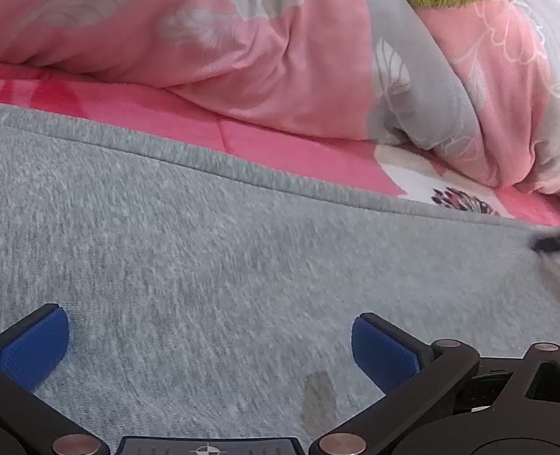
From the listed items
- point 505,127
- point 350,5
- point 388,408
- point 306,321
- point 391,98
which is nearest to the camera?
point 388,408

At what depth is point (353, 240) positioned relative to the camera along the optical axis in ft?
0.853

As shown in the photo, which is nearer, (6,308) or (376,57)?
(6,308)

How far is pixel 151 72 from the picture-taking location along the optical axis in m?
0.288

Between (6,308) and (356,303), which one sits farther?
(356,303)

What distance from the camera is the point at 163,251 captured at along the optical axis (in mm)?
182

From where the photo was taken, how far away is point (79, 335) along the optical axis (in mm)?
132

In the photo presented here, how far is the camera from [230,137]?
312mm

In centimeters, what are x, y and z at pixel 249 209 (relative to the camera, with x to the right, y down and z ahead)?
(-1.6, -1.0, 23.8)

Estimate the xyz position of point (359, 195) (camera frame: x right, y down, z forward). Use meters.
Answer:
(0.055, -0.022, 0.309)

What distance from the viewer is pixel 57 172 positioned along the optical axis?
18.8 centimetres

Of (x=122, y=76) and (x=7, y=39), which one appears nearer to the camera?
(x=7, y=39)

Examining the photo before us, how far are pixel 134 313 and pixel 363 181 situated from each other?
244 mm

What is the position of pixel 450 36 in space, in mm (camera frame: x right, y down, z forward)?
(165, -174, 376)

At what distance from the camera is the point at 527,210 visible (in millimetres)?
521

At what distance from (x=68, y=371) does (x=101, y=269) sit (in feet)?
0.158

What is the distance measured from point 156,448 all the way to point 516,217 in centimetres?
51.3

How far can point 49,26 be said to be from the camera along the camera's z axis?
23.2 cm

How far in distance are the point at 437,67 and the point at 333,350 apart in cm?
29.9

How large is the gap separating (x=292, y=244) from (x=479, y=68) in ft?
0.999

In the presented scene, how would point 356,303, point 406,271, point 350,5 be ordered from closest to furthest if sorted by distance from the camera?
point 356,303
point 406,271
point 350,5

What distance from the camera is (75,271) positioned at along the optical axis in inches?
5.93

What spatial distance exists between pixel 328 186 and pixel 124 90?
0.154m
